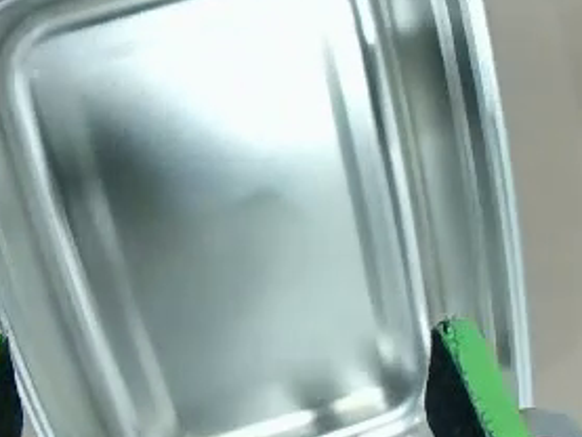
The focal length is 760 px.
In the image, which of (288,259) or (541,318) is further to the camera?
(541,318)

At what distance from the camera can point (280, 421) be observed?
25.9 cm

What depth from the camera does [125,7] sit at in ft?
0.671

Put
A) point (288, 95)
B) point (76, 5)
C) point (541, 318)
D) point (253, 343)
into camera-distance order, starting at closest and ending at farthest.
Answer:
point (76, 5), point (288, 95), point (253, 343), point (541, 318)

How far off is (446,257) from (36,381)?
14.1 centimetres

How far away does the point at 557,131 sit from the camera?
24.7 cm

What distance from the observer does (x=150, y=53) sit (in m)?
0.210

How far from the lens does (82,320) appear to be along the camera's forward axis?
232mm

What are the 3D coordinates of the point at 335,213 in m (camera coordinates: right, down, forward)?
(0.014, -0.002, 0.238)

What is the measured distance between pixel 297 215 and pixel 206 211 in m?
0.028

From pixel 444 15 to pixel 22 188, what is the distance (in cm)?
13.7

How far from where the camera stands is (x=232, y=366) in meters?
0.248

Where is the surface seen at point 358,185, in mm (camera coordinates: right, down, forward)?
(21, -10, 237)

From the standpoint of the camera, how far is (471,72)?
0.230m

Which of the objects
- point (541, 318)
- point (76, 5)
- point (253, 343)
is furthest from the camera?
point (541, 318)

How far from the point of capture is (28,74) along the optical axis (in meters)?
0.205

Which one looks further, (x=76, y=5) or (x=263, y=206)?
(x=263, y=206)

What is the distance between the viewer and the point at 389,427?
0.884ft

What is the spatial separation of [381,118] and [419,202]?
0.031 m

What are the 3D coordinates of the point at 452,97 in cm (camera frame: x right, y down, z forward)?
(5.1, -3.7, 23.4)

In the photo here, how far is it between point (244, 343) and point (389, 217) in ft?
0.203

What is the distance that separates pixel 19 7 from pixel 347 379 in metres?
0.160

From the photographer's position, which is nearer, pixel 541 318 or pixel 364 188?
pixel 364 188
